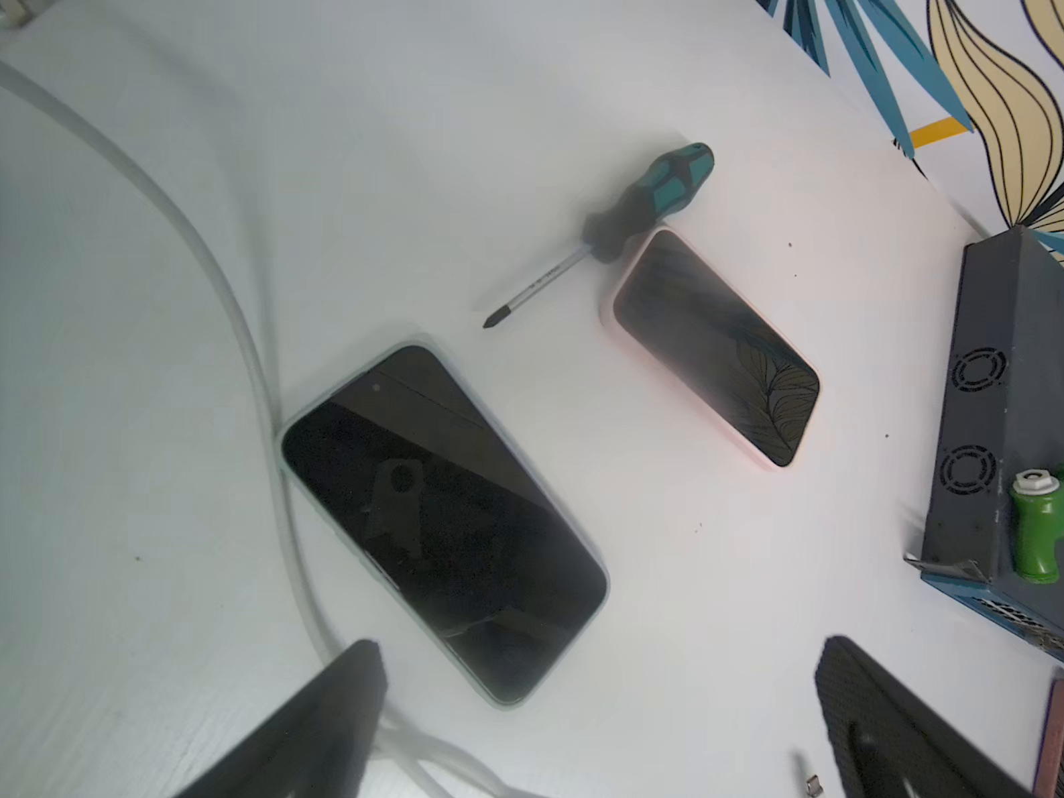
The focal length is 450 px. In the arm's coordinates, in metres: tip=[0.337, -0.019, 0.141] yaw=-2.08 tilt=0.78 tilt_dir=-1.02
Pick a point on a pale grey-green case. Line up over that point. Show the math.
Pale grey-green case: pixel (444, 522)
Going straight down, the gripper lands at: (482, 572)
Offset right in the picture: about -0.017 m
Offset up in the picture: about 0.020 m
Picture right, in the arm's axes = (cos(yaw), sin(yaw)) = (cos(-2.08), sin(-2.08)) = (-0.487, -0.873)
Picture up, in the arm's axes = (-sin(yaw), cos(yaw)) = (0.873, -0.487)
Move = offset right * picture right + offset up * picture up = -0.017 * (-0.487, -0.873) + 0.020 * (0.873, -0.487) = (0.026, 0.005) m
Target = tip + move = (0.337, -0.019) + (0.026, 0.005) = (0.363, -0.014) m
Length of the move = sqrt(0.026^2 + 0.005^2) = 0.026 m
Lined up before the move (within 0.02 m)? 0.026 >= 0.02, so no
